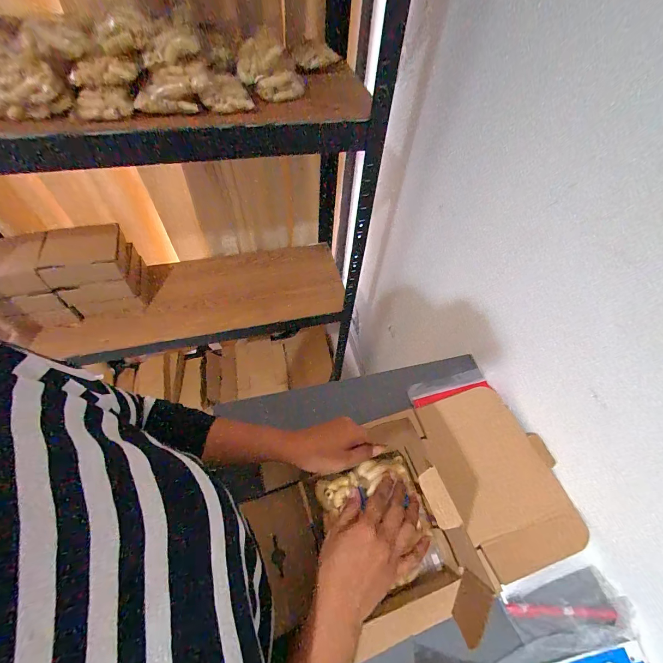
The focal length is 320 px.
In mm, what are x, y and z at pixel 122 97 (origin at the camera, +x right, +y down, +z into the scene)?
(-278, -311, 428)

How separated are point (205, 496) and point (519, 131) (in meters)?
0.897

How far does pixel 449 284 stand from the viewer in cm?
104.9

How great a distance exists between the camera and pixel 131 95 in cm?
43.5

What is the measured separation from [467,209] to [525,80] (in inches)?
11.24

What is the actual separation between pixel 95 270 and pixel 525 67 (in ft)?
3.240

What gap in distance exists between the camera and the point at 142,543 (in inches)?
7.99

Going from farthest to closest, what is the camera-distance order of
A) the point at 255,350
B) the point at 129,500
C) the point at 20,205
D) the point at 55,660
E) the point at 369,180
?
1. the point at 255,350
2. the point at 20,205
3. the point at 369,180
4. the point at 129,500
5. the point at 55,660

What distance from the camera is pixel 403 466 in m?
0.446

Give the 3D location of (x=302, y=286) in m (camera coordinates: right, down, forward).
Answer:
(-0.087, -0.134, 0.953)

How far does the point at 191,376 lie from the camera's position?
3.896ft

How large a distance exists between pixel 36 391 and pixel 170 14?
0.412m

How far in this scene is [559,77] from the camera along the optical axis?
2.107 feet

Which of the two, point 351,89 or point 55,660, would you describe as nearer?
point 55,660

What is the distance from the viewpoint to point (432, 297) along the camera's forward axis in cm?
109.6

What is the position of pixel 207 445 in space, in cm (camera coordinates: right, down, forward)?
(-15.2, 14.0, 39.3)

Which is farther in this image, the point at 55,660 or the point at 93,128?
the point at 93,128

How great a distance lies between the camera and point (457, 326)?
1.136 meters

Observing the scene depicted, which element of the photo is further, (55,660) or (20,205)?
(20,205)

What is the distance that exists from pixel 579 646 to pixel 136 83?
0.894 metres

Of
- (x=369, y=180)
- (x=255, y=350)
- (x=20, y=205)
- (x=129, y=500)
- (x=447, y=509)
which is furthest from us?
(x=255, y=350)

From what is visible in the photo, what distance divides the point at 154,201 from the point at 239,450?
25.69 inches

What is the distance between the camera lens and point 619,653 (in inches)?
15.32
